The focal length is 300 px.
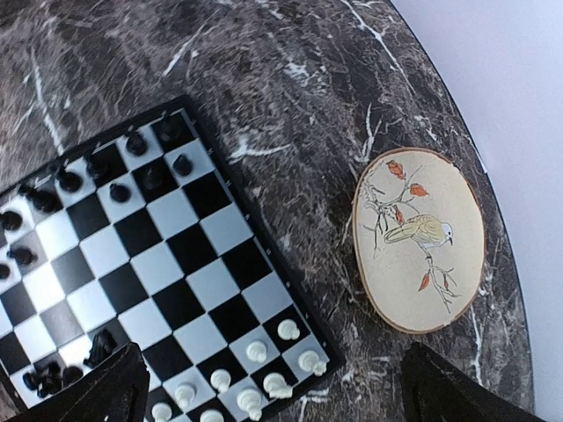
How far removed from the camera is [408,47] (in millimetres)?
376

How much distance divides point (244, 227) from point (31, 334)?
0.203 meters

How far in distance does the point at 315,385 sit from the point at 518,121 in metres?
0.424

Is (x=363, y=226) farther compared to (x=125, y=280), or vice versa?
(x=363, y=226)

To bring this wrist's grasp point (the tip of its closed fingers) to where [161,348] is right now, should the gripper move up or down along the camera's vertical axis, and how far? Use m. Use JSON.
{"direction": "down", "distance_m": 0.053}

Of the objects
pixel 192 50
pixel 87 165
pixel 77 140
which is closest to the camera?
pixel 87 165

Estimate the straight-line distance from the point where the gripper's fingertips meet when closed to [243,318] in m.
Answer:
0.140

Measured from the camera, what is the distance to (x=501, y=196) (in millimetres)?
381

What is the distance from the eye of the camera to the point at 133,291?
8.18 inches

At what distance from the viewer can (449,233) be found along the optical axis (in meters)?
0.311

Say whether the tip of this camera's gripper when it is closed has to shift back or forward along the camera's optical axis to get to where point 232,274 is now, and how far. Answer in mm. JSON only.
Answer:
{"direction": "forward", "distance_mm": 138}

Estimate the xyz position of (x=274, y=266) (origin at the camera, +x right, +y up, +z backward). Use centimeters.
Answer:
(0.1, -4.5, -24.3)

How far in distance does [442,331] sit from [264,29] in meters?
0.410

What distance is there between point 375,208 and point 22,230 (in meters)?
0.322

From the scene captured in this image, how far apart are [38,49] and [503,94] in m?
0.596

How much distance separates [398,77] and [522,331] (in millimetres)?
440

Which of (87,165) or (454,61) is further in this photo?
(454,61)

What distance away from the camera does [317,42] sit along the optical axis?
1.068 feet

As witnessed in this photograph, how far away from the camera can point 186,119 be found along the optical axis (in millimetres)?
246

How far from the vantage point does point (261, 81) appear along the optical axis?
293 millimetres

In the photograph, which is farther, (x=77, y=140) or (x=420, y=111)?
(x=420, y=111)

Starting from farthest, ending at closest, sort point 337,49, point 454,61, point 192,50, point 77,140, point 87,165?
point 454,61
point 337,49
point 192,50
point 77,140
point 87,165

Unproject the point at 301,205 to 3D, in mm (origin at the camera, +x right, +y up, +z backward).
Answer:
(26, 6, -277)

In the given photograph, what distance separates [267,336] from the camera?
229 millimetres

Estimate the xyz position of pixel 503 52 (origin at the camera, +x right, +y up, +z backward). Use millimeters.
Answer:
(319, 221, -292)

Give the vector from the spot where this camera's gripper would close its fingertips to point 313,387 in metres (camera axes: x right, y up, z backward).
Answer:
(0.035, -0.101, -0.137)

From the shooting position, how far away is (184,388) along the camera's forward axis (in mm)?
198
